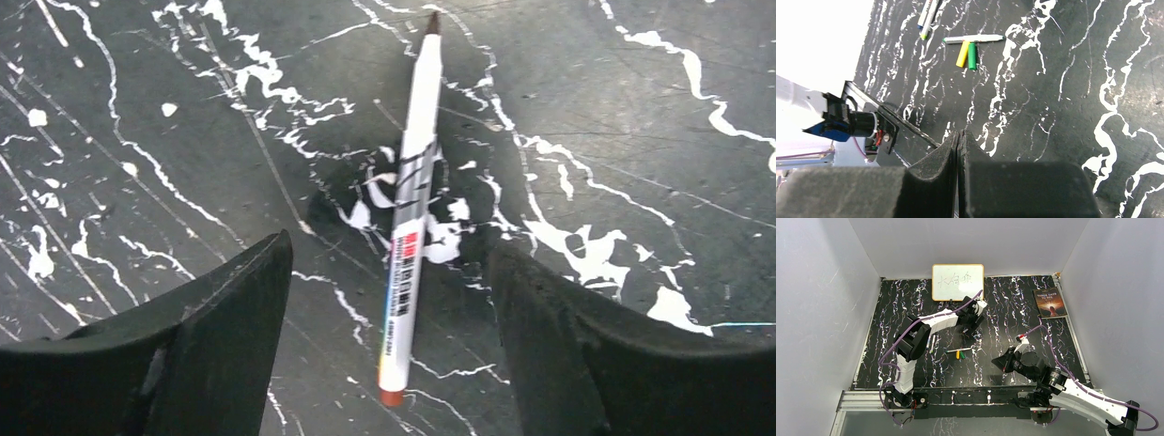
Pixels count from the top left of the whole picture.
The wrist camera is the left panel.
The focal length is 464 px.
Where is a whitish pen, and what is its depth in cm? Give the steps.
Position in the image: (409, 217)
Opposite edges: (387, 405), (434, 13)
Span in pixels = sqrt((434 - 387)**2 + (405 - 13)**2) = 395 px
True span ~ 13.9 cm
Depth = focal length * true span / span in pixels = 464 * 13.9 / 395 = 16.3 cm
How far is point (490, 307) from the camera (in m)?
0.16
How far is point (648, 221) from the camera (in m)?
0.15
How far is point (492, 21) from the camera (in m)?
0.14
